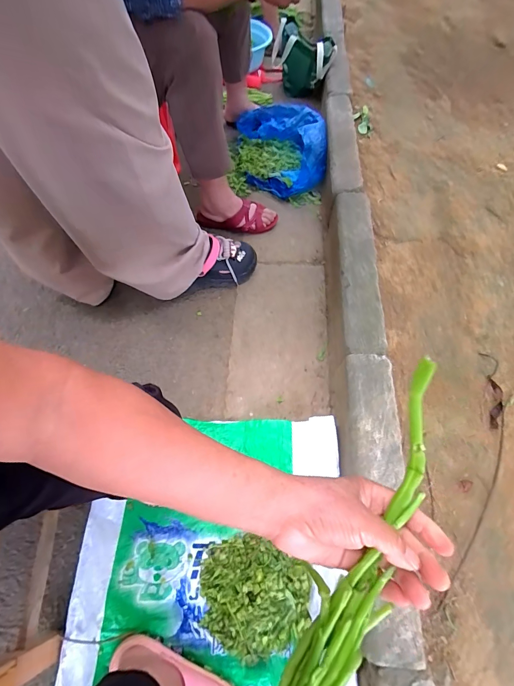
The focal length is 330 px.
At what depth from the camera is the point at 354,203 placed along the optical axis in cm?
90.3

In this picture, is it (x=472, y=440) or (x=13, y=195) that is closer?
(x=13, y=195)

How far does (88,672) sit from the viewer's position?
53.8 centimetres

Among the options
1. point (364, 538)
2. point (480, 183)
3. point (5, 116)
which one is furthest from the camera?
point (480, 183)

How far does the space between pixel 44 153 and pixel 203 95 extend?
37.9cm

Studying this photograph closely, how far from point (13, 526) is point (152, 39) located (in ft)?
3.19

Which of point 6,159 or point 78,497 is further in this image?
point 6,159

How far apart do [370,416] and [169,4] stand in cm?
84.1

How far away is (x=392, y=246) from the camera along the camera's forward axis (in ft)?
3.23

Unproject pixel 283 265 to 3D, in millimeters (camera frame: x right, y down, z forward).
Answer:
(78, -227, 966)

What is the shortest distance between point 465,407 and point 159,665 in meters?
0.76

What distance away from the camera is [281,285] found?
3.082ft

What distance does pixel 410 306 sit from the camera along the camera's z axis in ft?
2.94

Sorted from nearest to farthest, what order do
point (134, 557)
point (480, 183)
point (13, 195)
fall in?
point (13, 195), point (134, 557), point (480, 183)

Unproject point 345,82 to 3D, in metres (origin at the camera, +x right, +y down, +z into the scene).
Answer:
(0.311, -0.922, 1.165)

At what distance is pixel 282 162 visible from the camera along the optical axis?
1.12 m

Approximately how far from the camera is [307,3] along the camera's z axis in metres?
1.69

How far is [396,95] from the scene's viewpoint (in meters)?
1.38

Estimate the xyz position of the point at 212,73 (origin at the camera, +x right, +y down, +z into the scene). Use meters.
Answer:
(-0.091, -0.552, 0.673)

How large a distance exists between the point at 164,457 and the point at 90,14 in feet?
1.87

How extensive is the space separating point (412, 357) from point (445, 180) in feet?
2.23

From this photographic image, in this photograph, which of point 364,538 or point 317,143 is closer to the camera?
point 364,538

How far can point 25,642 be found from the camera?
1.584ft
